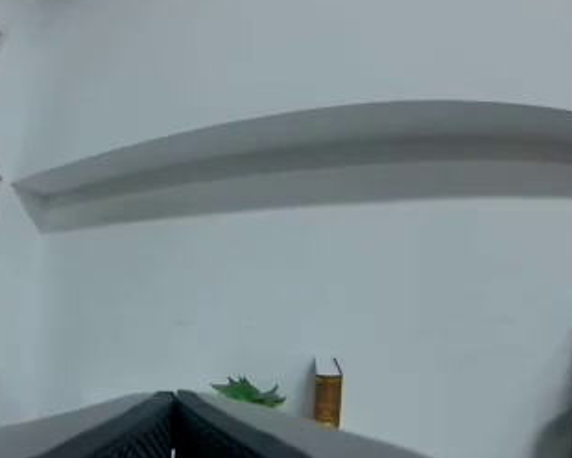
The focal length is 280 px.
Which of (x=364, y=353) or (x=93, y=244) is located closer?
(x=364, y=353)

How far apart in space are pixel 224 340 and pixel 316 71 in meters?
0.661

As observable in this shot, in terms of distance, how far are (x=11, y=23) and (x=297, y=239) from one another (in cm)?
136.1

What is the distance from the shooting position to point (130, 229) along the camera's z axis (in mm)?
726

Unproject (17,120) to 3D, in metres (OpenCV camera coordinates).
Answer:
(-0.904, -0.433, 0.659)

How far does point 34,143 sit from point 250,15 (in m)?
0.784

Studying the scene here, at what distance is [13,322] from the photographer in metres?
0.577

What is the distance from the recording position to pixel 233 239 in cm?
70.4

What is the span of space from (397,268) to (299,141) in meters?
0.377

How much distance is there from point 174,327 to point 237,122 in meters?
0.528

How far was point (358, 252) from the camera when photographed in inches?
26.92

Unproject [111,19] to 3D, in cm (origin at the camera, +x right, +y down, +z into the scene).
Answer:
(-54.6, -79.2, 75.6)

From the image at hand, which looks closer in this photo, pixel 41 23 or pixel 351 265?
pixel 351 265

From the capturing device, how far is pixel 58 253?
28.37 inches

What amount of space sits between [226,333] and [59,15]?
1.507 metres

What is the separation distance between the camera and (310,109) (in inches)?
23.65

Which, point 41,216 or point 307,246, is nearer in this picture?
point 307,246

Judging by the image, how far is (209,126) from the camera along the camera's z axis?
0.607 meters

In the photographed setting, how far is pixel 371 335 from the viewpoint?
636 millimetres

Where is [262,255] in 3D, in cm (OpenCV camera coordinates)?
(-5.4, 6.5, 69.1)

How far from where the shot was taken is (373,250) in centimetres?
68.3
